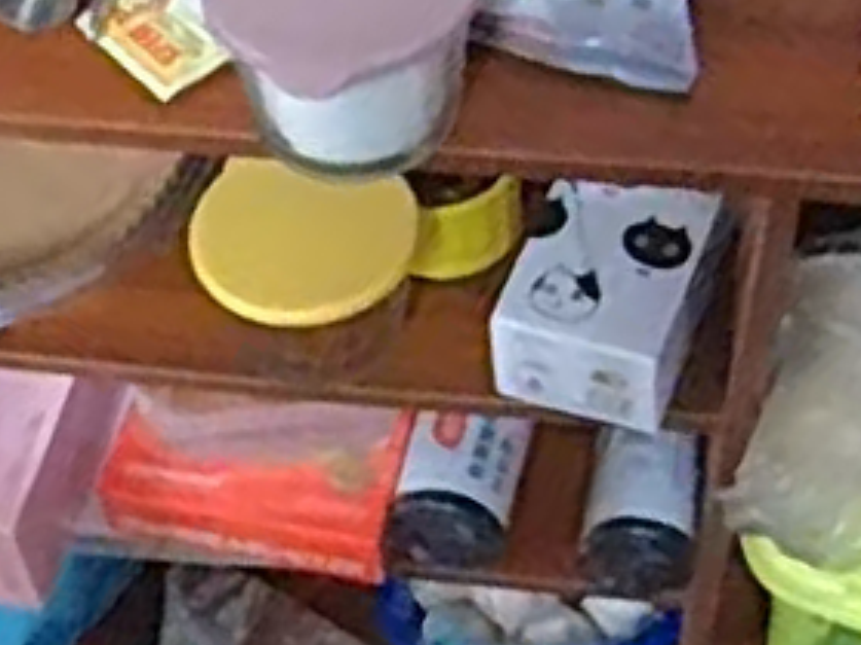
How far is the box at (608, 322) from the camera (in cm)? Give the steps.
Opposite edges: (638, 186), (569, 417)
Actual size ~ 10.1 cm
Size in the image = sqrt((638 - 569)**2 + (417 - 186)**2) = 241 px
Focal length ~ 1720 px
Distance from the camera = focal length * actual size / size in the image = 1720 * 10.1 / 241 = 72.1 cm
